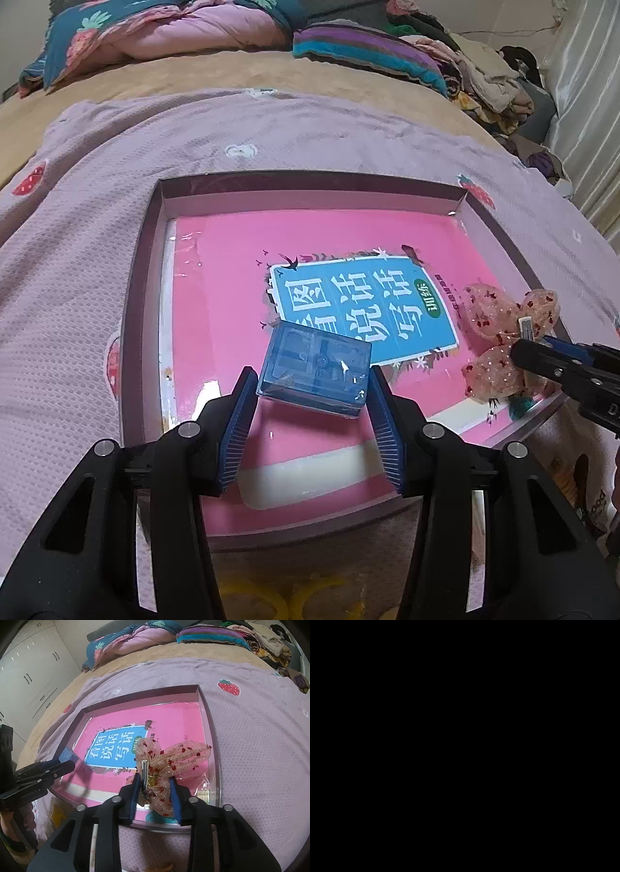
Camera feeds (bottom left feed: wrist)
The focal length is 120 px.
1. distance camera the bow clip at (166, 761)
126 millimetres
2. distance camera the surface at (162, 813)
106 millimetres
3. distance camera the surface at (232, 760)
134 millimetres
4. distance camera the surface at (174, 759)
126 millimetres
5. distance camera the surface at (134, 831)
121 millimetres
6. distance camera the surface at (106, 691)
349 millimetres
